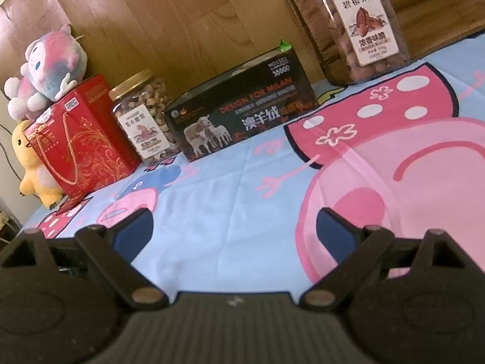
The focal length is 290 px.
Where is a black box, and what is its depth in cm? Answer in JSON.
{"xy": [265, 92], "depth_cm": 35.8}
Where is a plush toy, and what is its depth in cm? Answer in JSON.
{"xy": [37, 182], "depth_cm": 57.7}
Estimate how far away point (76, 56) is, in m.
0.478
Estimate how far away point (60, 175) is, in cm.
54.2
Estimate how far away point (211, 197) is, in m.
0.293
